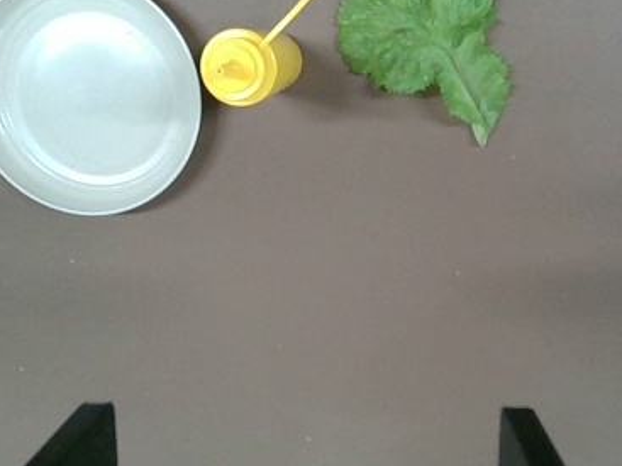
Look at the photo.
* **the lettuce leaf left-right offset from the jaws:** 0.06 m right
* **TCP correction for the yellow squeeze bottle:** 0.05 m left, 0.10 m up
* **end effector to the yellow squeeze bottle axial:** 0.24 m
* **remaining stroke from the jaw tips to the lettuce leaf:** 0.37 m
